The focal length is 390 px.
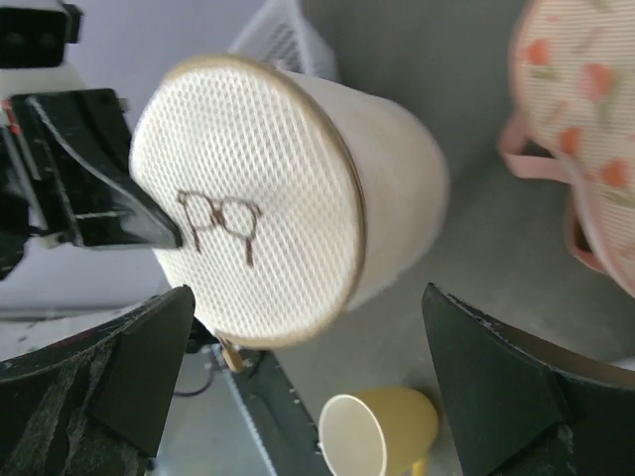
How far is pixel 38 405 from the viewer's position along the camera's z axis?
0.07 m

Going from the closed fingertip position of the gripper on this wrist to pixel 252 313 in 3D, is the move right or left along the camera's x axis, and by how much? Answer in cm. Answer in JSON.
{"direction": "left", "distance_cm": 3.3}

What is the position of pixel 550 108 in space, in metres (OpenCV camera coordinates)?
(0.190, -0.109, 0.314)

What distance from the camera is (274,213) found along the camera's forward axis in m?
0.20

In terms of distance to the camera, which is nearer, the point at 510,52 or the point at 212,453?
the point at 510,52

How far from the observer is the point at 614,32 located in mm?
284

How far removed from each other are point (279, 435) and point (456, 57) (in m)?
0.55

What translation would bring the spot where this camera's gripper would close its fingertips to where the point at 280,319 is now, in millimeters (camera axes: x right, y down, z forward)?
(-17, 23, 65)

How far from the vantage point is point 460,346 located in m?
0.11

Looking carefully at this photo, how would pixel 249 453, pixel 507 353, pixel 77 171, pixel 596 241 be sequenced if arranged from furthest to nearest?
pixel 249 453 > pixel 596 241 > pixel 77 171 > pixel 507 353

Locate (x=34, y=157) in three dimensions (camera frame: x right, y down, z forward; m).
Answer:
(-0.171, -0.051, 0.232)

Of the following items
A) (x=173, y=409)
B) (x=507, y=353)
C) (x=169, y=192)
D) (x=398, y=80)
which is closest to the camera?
(x=507, y=353)

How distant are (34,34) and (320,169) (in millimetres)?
202

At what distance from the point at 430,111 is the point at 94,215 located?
1.139ft

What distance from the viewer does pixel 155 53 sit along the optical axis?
0.64m

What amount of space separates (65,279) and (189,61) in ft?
2.57

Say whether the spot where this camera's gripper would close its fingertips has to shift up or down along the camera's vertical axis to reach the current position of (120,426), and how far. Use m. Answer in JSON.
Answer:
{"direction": "down", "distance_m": 0.025}

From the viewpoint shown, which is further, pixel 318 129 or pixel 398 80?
pixel 398 80

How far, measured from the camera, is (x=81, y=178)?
24.9cm

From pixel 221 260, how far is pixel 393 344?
282 mm

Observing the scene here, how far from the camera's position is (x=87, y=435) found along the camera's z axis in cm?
8.0

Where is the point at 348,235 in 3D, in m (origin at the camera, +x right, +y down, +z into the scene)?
(0.014, -0.003, 0.179)

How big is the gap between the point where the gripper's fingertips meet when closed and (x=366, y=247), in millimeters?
45

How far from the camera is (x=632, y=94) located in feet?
0.90

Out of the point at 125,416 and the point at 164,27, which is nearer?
the point at 125,416

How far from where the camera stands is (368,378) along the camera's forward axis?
465mm
